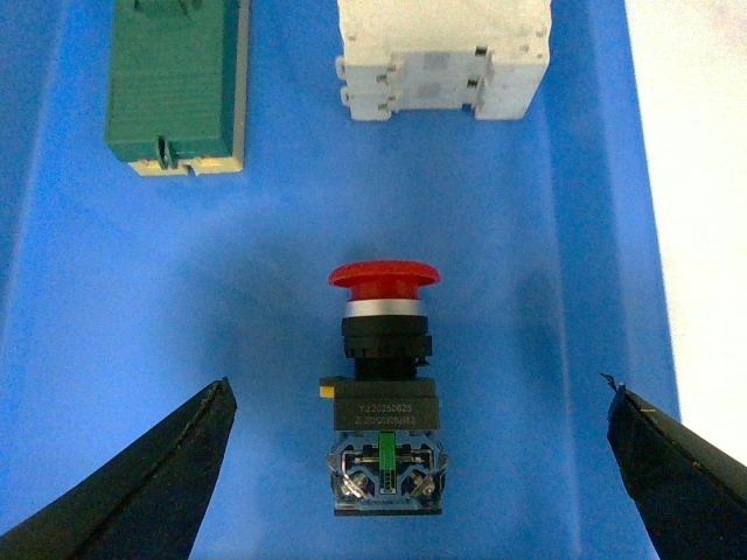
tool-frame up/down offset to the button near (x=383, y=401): down by 0.03 metres
